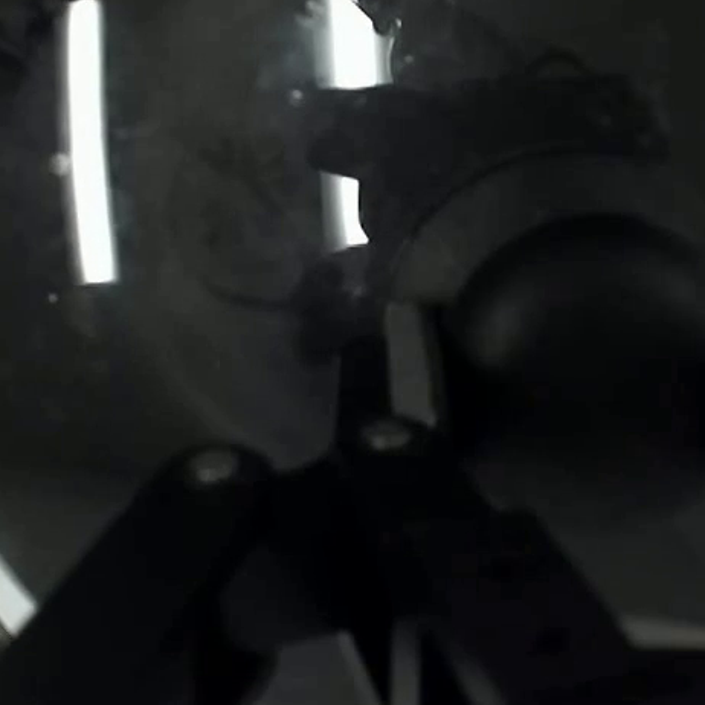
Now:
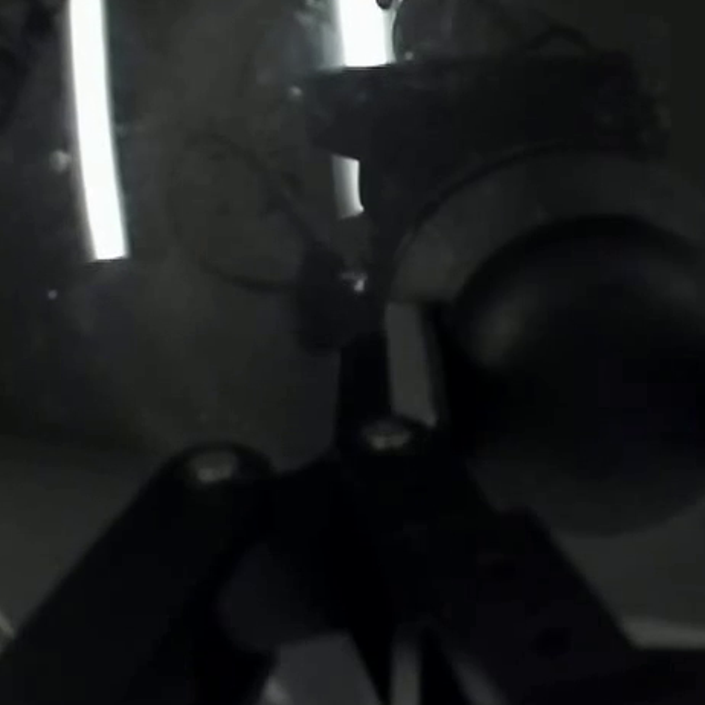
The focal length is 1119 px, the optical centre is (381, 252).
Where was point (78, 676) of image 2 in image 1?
on the gripper
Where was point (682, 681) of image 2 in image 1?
on the gripper
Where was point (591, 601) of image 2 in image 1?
on the gripper
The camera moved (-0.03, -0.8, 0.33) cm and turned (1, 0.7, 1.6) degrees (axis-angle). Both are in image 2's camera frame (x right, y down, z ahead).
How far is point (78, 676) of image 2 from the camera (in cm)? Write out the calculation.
Same point in image 1: it moves with the camera, so can't triangulate
Estimated depth ≈ 8.9 cm
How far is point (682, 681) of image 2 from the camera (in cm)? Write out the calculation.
Same point in image 1: it moves with the camera, so can't triangulate
Estimated depth ≈ 8.6 cm
